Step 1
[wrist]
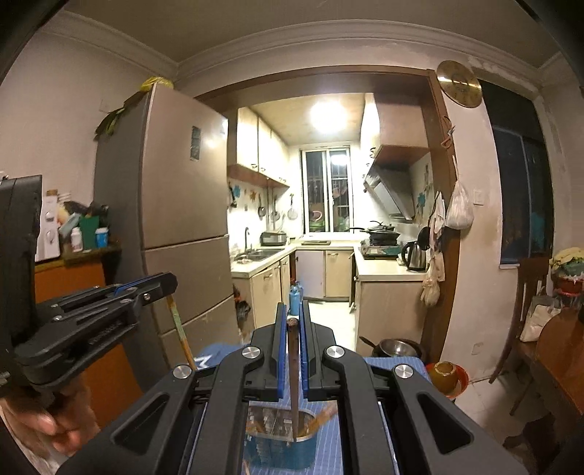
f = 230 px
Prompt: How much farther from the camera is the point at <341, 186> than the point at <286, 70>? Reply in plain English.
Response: Around 227.3 centimetres, I think.

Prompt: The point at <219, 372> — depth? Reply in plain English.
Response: Roughly 6.6 centimetres from the viewpoint.

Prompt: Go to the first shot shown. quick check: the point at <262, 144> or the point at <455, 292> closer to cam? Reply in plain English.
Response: The point at <455, 292> is closest.

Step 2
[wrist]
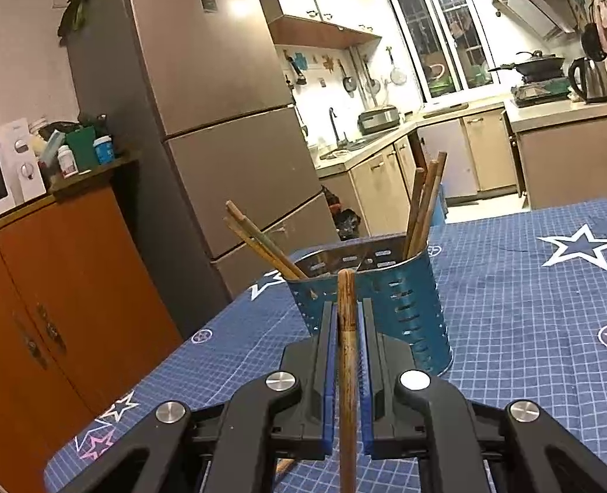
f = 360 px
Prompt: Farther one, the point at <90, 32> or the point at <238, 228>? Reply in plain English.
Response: The point at <90, 32>, it's more distant.

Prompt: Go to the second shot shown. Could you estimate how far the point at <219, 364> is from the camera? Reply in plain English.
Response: Depth: 52.3 centimetres.

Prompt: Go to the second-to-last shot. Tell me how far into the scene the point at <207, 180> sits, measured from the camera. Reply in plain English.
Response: 102.7 centimetres or so.

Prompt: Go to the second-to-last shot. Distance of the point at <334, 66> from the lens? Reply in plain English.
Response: Approximately 103.1 centimetres.

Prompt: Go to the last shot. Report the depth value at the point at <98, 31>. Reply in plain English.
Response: Depth: 90.7 centimetres.

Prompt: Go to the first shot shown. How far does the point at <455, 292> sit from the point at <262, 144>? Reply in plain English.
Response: Estimated: 225.6 centimetres.

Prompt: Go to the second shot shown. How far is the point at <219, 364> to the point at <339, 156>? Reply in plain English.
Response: Close to 168.1 centimetres.

